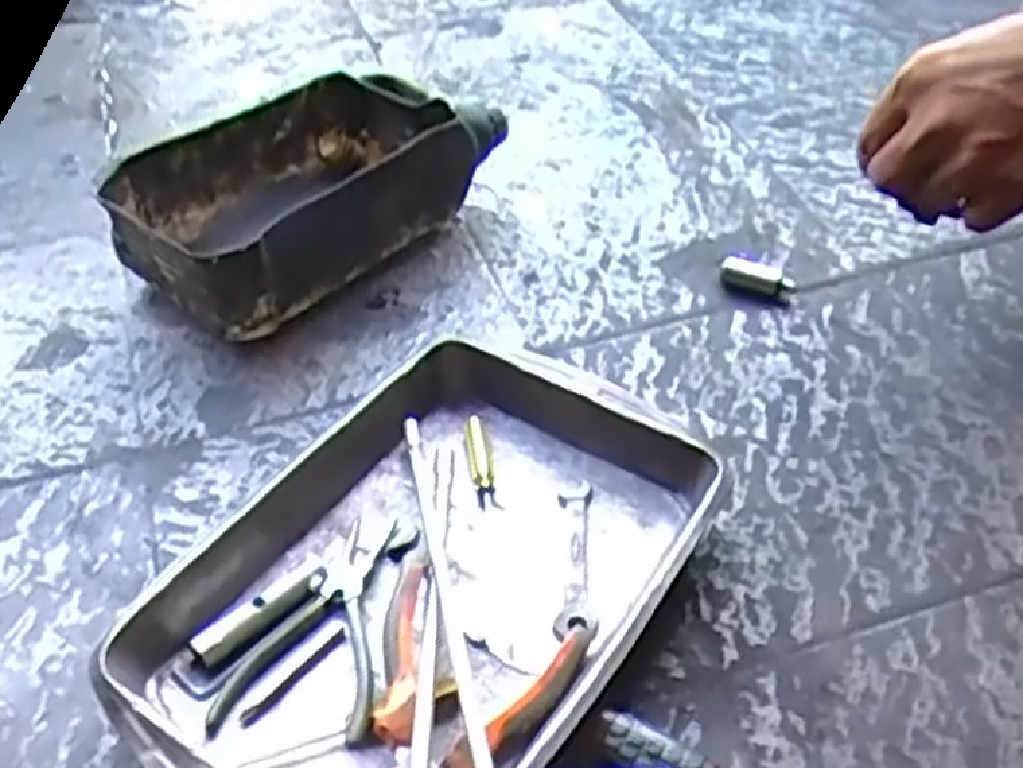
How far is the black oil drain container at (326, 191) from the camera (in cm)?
91.2
